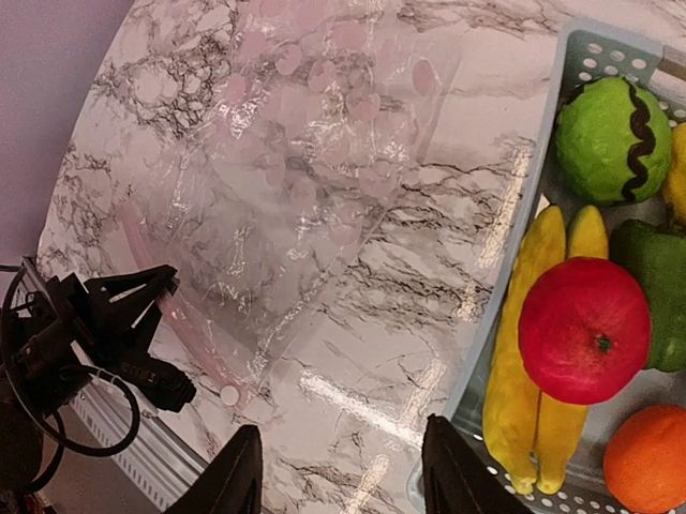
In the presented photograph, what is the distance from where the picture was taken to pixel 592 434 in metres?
0.198

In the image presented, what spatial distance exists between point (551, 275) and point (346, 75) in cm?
23.6

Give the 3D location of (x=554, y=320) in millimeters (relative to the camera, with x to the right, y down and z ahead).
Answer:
(98, 30, 142)

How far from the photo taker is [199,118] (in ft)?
1.201

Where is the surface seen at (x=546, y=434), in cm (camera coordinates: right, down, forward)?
(12.1, 10.3, 17.0)

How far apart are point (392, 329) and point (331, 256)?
0.074 meters

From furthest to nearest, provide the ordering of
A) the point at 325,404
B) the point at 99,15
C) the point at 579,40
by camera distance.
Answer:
the point at 99,15 → the point at 325,404 → the point at 579,40

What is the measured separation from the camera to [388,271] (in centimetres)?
27.3

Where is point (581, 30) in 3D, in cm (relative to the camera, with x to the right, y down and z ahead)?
(13.9, -12.5, 14.9)

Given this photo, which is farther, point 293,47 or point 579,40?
point 293,47

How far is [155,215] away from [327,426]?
0.286 meters

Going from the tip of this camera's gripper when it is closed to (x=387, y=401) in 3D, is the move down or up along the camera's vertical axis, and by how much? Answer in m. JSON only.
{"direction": "down", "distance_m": 0.060}

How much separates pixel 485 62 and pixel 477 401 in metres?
0.257

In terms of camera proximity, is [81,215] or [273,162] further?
[81,215]

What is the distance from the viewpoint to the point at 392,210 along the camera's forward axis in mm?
275

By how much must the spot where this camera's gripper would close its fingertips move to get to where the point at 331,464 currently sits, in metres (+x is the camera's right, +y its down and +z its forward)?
(-0.003, 0.125, 0.184)

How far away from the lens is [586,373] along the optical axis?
132 mm

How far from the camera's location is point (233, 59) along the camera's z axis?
0.356 meters

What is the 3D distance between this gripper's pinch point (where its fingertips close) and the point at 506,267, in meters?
0.116

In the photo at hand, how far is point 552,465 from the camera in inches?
5.74

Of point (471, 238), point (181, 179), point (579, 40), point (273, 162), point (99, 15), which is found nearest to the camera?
point (579, 40)

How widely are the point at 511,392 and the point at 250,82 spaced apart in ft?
1.156

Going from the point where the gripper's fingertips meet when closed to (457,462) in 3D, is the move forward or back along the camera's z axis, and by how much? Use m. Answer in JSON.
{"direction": "back", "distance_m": 0.025}

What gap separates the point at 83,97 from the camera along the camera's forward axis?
52.3cm

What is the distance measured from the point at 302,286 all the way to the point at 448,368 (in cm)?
13.2

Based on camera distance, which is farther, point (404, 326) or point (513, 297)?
point (404, 326)

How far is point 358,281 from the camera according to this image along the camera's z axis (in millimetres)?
281
